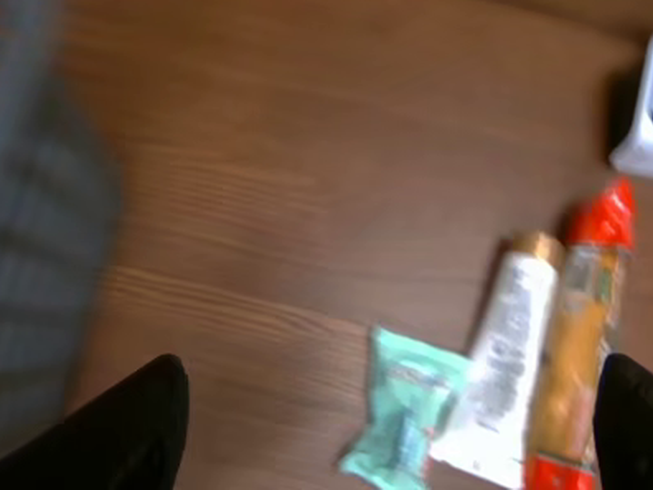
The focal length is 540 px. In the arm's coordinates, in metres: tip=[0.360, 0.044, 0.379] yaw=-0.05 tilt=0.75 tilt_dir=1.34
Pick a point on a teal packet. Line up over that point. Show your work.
Teal packet: pixel (419, 373)
Going straight down, the gripper lands at: (307, 353)
Offset right in the image ≈ 0.096 m
Offset up in the image ≈ -0.016 m
Image right, in the arm's axes = (cos(yaw), sin(yaw)) = (cos(-0.05), sin(-0.05)) = (0.999, -0.050)
Image up, in the arm's axes = (-sin(yaw), cos(yaw)) = (0.050, 0.999)
Move = offset right · image right + offset up · image up = 0.096 · (0.999, -0.050) + (-0.016) · (0.050, 0.999) = (0.095, -0.021) m
Goal = tip + move = (0.360, 0.044) + (0.095, -0.021) = (0.455, 0.023) m
Length of the move = √(0.095² + (-0.021)²) = 0.097 m
Lined up before moving (within 0.02 m)? 0.097 ≥ 0.02, so no
